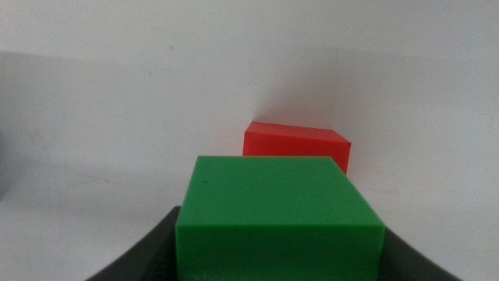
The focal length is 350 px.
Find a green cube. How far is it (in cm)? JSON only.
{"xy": [278, 215], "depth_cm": 9.9}
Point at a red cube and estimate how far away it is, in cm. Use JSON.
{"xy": [296, 146], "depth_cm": 16.9}
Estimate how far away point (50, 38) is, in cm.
21.3
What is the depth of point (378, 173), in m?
0.217
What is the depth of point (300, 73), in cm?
20.8
